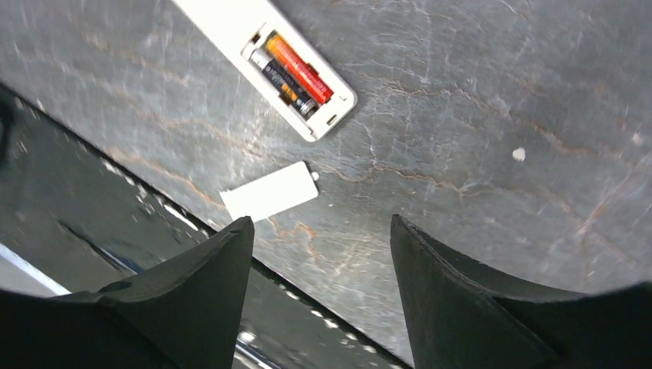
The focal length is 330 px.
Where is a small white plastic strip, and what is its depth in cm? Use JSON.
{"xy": [284, 188], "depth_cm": 21.0}
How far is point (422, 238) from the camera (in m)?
0.111
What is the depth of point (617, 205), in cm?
17.8
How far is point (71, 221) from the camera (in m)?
0.243
